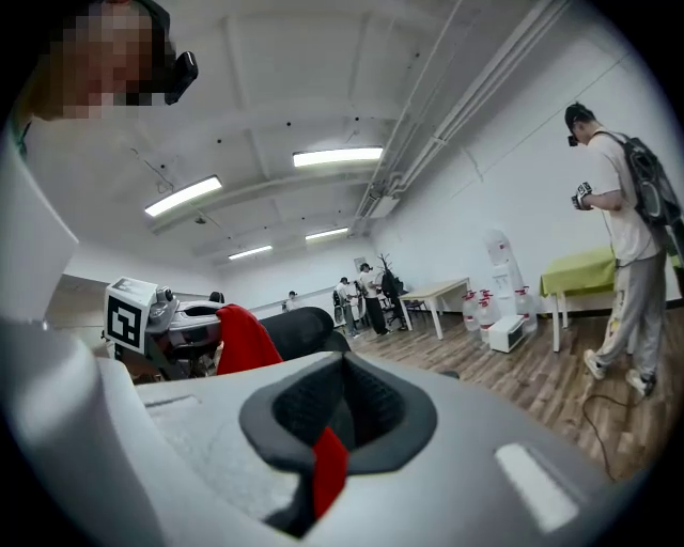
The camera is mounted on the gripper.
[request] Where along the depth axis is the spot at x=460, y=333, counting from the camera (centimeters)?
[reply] approximately 214.2 cm
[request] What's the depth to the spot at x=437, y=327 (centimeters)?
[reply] approximately 227.7 cm
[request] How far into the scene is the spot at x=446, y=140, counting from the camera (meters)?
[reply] approximately 1.747 m
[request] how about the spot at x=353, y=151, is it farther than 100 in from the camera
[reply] no
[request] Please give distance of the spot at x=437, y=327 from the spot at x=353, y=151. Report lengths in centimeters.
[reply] approximately 288.3 cm
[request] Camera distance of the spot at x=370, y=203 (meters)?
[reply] approximately 3.837 m
